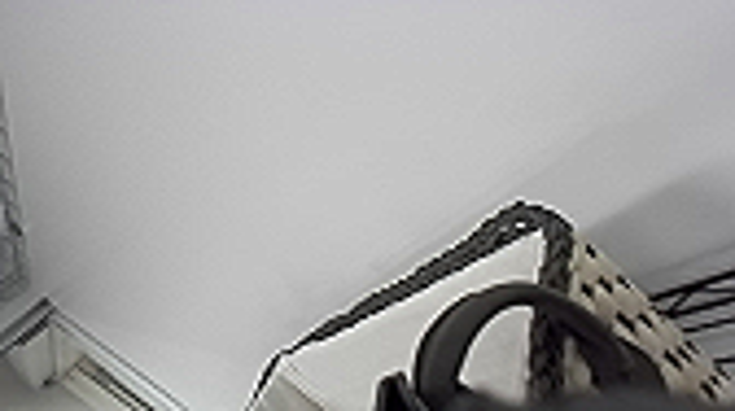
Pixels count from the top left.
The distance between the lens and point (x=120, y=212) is 678mm.
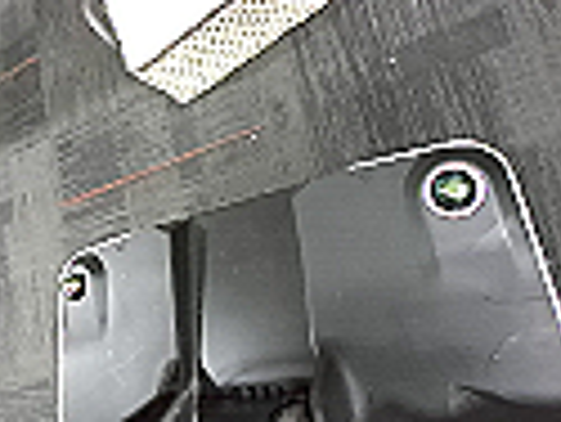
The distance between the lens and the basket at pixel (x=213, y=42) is 724mm.
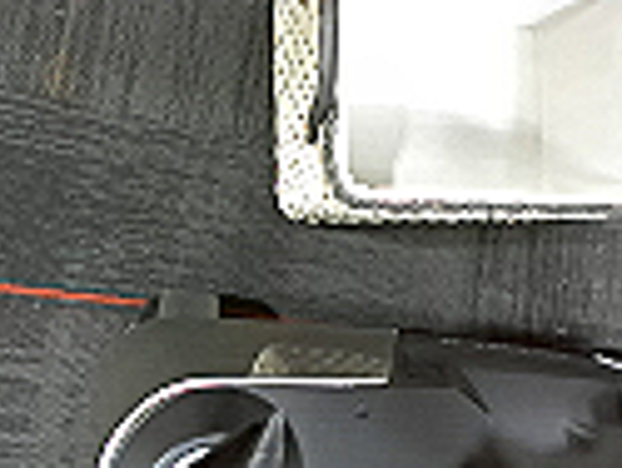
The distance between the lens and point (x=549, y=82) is 582mm.
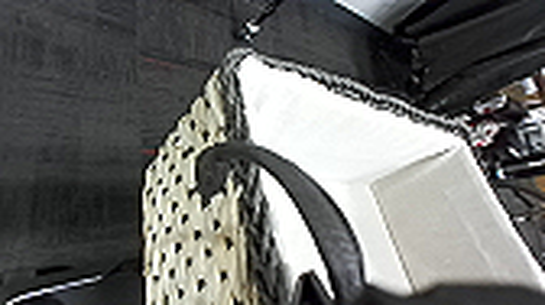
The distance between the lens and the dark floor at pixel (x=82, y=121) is 803mm.
